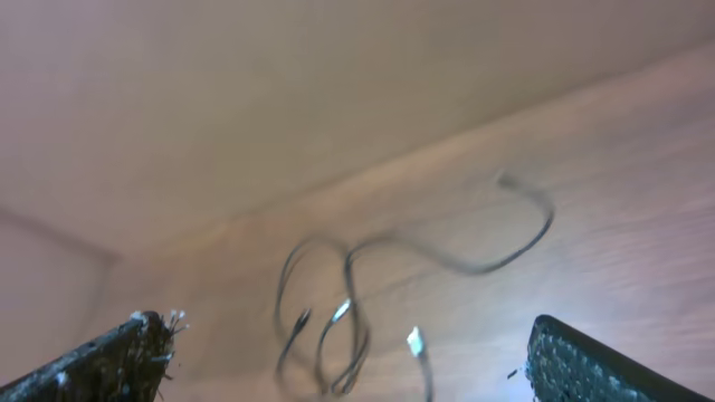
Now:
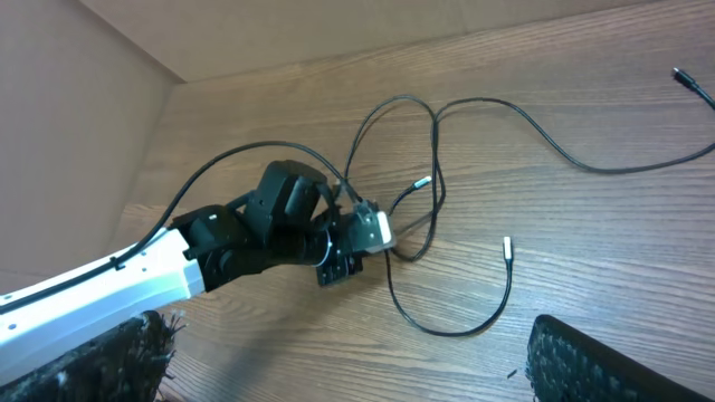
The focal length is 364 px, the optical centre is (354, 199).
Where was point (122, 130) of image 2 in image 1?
[57, 319]
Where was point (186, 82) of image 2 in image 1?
[123, 255]
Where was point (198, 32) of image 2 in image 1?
[129, 214]
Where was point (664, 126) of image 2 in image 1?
[506, 219]
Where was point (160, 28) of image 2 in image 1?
[93, 217]
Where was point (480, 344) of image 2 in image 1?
out of view
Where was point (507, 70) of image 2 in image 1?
[389, 197]
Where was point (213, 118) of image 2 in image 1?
[152, 287]
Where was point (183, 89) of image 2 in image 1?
[121, 264]
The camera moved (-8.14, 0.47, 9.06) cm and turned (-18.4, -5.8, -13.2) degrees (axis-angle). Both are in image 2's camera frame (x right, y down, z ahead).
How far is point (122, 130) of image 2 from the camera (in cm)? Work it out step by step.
In image 1: (57, 319)
Lens distortion: small
With the camera's turn undone = (57, 319) rotated by (18.4, 5.8, 13.2) degrees = (115, 135)
Parallax in x = 115 - 122 = -7 px, too small to triangulate
Depth ≈ 98.4 cm
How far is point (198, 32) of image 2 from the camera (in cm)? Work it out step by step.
In image 1: (129, 214)
Lens distortion: small
With the camera's turn undone = (129, 214) rotated by (18.4, 5.8, 13.2) degrees = (181, 49)
Parallax in x = 181 - 198 = -17 px
Pixels from centre = 181 - 354 = -173 px
Depth = (focal length × move right - pixels from centre × move ahead) / parallax = (364 × (-8.14) - (-173) × 9.06) / (-17) = (-2962.96 - (-1567.38)) / (-17) = -1395.58 / (-17) = 82.1 cm
